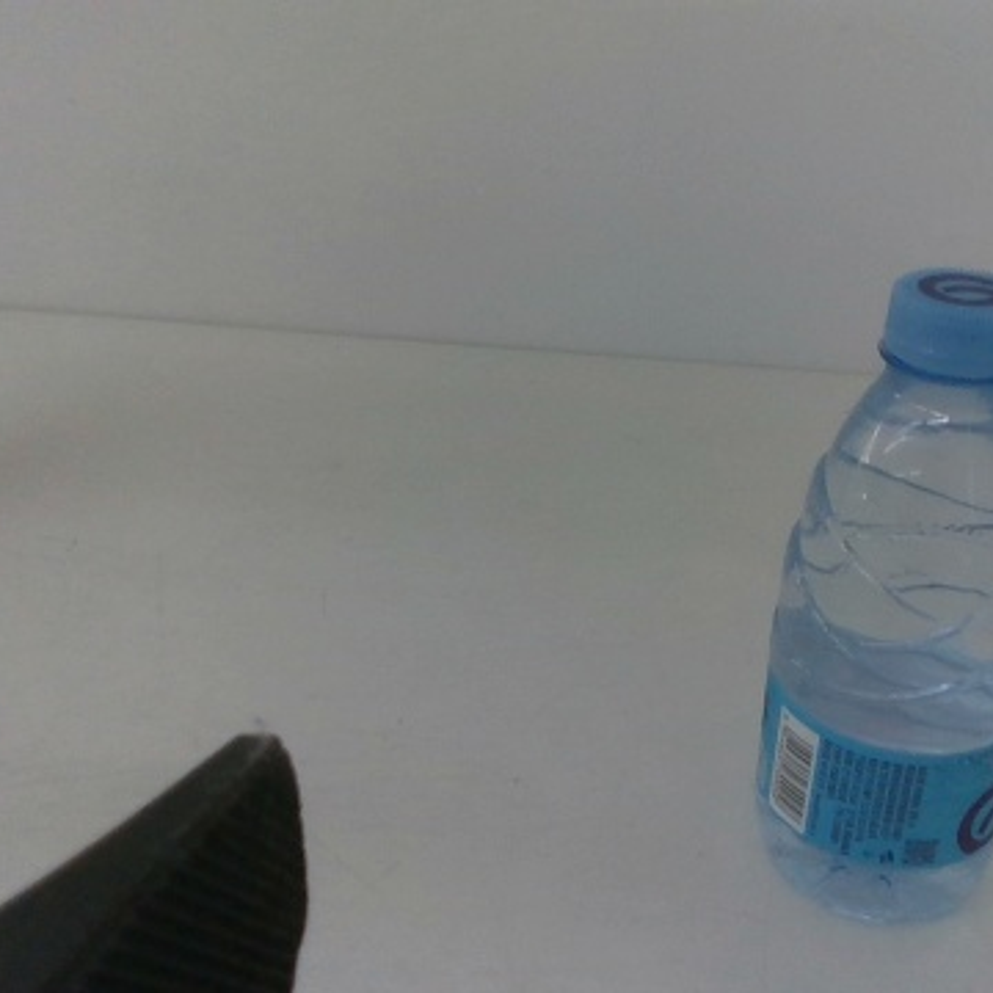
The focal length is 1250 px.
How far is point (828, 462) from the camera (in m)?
0.28
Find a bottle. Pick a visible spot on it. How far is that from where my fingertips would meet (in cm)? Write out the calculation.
Where the fingertips would meet: pixel (687, 828), depth ≈ 11.9 cm
Bottle: pixel (908, 624), depth ≈ 26.9 cm
Forward = object depth - fingertip depth = 26.9 - 11.9 = 15.0 cm
Right of the fingertips ≈ 5.6 cm
Down from the fingertips ≈ -0.4 cm
Total distance = √(forward² + right² + down²) = √(15.0² + 5.6² + (-0.4)²) = 16.0 cm
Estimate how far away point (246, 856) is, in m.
0.10
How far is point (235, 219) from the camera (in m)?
0.63
